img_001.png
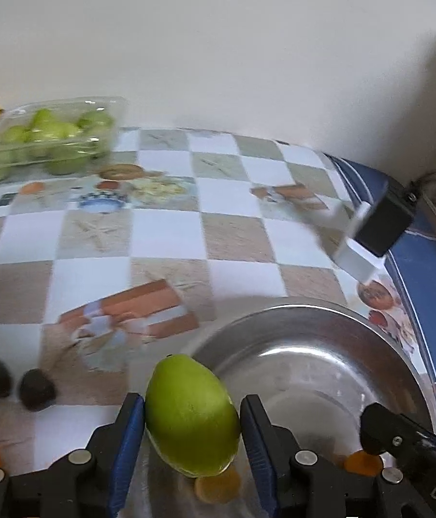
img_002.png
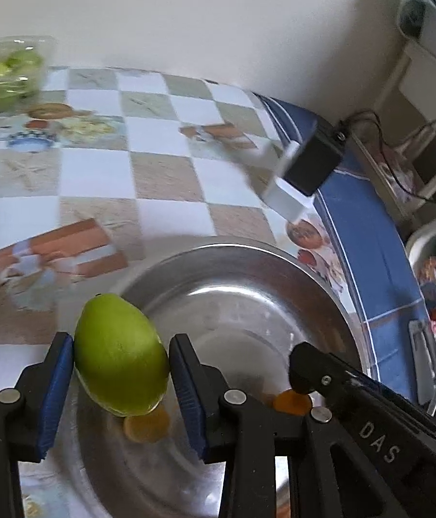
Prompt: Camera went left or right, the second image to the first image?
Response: left

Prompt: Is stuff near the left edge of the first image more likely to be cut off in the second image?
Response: yes

